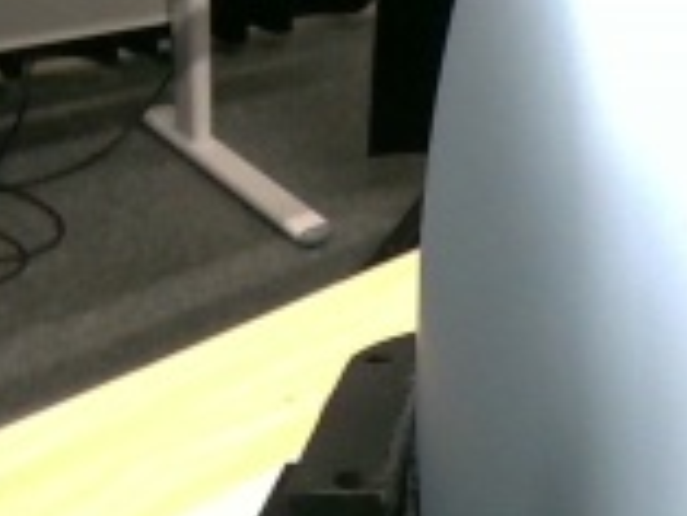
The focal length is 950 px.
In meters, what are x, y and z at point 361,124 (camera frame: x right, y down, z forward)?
(0.047, -0.272, 2.018)

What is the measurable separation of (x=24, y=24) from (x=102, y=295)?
44.9cm

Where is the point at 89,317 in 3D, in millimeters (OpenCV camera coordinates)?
(-356, 90, 1467)

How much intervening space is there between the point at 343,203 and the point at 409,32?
1.221 feet

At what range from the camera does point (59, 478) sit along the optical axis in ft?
1.253

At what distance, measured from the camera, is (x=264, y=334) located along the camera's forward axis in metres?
0.460

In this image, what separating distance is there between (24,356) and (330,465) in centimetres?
137.9

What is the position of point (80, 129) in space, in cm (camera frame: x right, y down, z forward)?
(-46.3, -23.0, 188.8)

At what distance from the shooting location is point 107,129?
1.898 m

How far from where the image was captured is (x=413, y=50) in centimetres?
153.1

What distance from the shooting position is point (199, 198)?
5.706 feet

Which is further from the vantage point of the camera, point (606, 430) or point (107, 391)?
point (107, 391)

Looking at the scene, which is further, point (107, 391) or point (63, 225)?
point (63, 225)

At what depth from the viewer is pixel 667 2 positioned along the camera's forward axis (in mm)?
59

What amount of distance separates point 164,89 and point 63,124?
237 millimetres

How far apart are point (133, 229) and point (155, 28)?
0.623 m

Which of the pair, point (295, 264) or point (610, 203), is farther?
point (295, 264)

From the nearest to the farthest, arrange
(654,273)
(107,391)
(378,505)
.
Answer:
(654,273) < (378,505) < (107,391)

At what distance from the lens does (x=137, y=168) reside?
179.9cm

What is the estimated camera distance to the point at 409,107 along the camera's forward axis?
1589mm

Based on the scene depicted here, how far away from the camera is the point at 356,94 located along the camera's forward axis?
212.8 centimetres

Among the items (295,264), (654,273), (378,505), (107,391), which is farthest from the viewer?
(295,264)
